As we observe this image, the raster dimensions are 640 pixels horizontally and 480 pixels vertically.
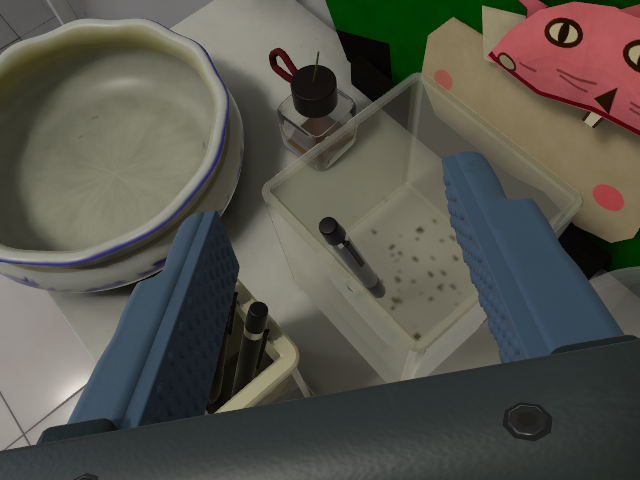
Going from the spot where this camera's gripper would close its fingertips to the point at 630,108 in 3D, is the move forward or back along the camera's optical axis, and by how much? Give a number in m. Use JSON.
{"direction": "forward", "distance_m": 0.102}

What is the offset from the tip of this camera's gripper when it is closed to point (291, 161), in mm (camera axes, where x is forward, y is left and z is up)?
(272, 26, 53)

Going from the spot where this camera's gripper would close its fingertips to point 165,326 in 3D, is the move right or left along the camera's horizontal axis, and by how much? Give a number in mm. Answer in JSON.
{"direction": "left", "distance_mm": 35}

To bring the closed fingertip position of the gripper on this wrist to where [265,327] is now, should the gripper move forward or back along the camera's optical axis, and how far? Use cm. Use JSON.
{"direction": "forward", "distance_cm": 8.6}

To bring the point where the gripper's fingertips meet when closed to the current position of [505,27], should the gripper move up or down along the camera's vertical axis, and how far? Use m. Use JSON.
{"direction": "up", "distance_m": 0.110}

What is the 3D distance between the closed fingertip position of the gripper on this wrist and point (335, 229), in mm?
75

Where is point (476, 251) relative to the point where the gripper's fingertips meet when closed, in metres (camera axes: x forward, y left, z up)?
(-0.045, -0.026, -0.009)

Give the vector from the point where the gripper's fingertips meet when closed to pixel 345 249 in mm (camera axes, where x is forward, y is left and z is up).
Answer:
(94, -7, -11)

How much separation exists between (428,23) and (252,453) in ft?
1.14

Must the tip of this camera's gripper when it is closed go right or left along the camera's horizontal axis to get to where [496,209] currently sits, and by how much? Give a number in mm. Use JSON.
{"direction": "right", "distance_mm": 32}

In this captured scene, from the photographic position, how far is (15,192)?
16.40 inches

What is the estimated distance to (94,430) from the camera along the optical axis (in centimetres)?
8.6

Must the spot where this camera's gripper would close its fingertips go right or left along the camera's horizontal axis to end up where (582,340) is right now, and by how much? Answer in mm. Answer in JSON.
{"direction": "right", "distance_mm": 33}

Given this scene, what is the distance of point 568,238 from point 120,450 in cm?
34.1

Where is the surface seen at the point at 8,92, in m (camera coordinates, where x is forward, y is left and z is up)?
(0.419, 0.234, 0.111)

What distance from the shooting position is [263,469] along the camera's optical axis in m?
0.06

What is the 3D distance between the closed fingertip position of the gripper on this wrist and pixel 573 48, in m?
0.18

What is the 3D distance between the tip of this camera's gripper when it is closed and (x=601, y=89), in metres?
0.18

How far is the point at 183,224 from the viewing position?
148mm

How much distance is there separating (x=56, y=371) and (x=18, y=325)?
178 millimetres
